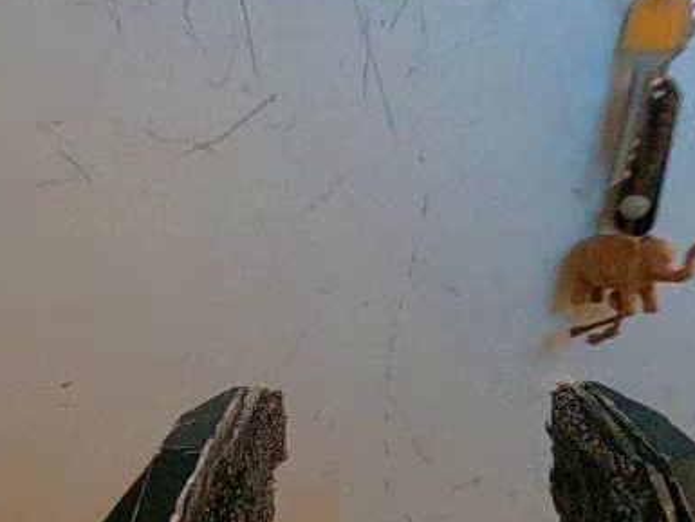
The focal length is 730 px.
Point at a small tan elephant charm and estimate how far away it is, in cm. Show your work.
Location: (611, 268)
Opposite edges: (605, 235), (652, 313)
Size in the image = √((652 − 605)² + (313 − 235)²) = 91 px
Real size ≈ 2.0 cm
Distance from the camera = focal length × real size ÷ size in the image = 730 × 2.0 ÷ 91 = 16.0 cm
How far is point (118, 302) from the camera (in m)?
0.16
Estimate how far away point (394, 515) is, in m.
0.19
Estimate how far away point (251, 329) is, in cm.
16.9
